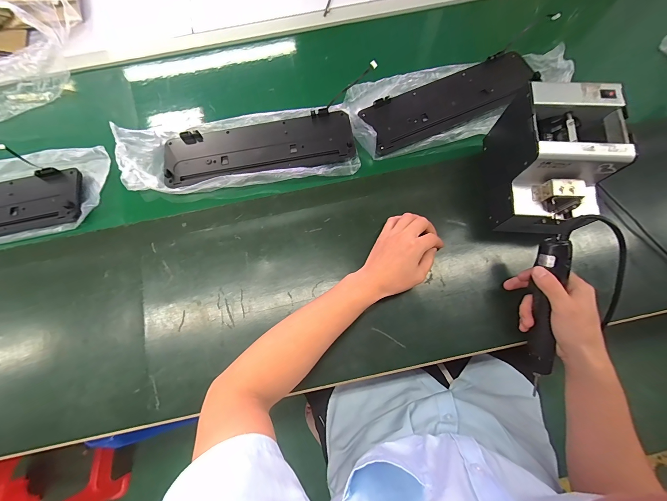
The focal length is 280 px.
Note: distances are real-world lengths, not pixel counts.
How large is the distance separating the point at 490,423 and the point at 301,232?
44.0 centimetres

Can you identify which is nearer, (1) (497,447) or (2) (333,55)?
(1) (497,447)

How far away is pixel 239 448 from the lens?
289 mm

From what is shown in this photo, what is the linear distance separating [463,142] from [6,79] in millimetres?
968

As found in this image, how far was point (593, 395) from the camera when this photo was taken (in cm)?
38.0

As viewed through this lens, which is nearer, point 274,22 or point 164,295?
point 164,295

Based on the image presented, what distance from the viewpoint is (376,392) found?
1.764 feet

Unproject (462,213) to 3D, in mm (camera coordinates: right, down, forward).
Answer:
(246, -70, 542)

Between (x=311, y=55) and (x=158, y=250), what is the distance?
1.671 feet

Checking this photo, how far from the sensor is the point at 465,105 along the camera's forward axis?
1.780 feet

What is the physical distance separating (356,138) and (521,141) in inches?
10.67

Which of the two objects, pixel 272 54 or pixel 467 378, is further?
pixel 272 54

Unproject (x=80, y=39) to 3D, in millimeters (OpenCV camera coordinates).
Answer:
(-566, -471, 636)

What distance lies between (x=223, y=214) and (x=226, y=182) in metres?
0.059

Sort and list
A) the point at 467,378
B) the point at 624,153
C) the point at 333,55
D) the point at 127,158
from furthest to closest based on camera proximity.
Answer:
the point at 333,55 > the point at 467,378 > the point at 127,158 > the point at 624,153

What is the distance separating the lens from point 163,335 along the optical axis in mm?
466

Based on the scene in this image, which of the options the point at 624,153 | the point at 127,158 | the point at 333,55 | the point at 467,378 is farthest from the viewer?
the point at 333,55

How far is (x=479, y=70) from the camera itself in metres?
0.562

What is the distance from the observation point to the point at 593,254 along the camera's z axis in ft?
1.573

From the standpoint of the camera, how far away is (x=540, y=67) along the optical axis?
55.9 centimetres

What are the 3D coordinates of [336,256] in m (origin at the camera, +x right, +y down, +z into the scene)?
(0.005, 0.011, 0.497)

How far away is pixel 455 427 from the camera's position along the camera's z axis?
0.443 m

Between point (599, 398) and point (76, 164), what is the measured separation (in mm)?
929
